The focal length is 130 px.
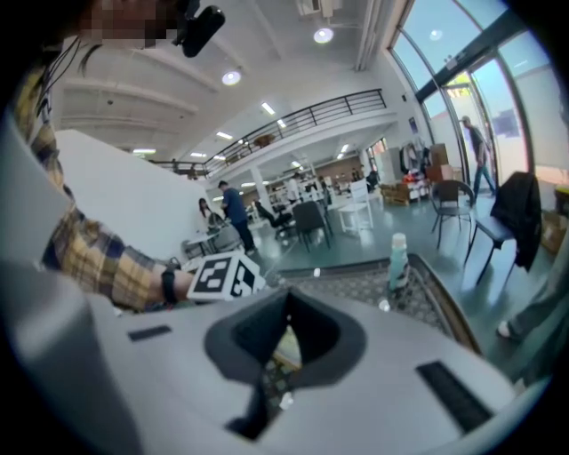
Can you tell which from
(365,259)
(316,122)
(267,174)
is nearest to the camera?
(365,259)

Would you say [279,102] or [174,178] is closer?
[174,178]

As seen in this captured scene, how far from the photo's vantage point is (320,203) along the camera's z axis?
2255 mm

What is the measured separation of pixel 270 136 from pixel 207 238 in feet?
14.607

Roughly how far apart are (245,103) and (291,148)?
2.798 m

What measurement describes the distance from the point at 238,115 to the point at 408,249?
756.6 cm

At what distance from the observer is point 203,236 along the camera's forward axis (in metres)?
2.113

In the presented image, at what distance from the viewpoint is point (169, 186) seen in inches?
94.64

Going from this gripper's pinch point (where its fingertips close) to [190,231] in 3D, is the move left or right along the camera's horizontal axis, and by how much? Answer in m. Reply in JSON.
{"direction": "left", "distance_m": 2.300}

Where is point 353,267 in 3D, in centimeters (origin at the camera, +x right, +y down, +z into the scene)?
(25.2, 17.1, 48.2)

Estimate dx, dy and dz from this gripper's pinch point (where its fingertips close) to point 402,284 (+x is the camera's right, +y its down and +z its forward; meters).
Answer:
(0.336, 0.123, 0.195)

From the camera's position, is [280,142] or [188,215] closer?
[188,215]

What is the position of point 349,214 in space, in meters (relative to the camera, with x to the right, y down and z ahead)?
(1.562, -0.248, 3.259)

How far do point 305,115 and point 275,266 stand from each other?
4.742 metres

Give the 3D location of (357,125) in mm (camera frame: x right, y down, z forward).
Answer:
(2075, -2973, 3241)

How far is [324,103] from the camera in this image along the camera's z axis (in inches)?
133.12

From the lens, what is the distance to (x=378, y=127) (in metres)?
3.562

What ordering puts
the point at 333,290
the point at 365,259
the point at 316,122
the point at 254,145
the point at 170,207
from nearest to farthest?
the point at 333,290, the point at 365,259, the point at 170,207, the point at 316,122, the point at 254,145

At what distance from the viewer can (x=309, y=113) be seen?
3665 mm

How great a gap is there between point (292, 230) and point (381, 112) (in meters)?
4.477

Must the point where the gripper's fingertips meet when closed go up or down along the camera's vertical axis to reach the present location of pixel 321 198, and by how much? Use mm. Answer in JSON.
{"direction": "up", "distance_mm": 505}

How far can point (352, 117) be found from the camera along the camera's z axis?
3146mm

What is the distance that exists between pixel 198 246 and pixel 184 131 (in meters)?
6.167

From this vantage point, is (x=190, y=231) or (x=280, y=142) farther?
(x=280, y=142)

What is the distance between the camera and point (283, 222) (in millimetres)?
3281

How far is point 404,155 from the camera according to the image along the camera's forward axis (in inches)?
104.43

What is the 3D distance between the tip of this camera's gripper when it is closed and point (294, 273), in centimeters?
49.5
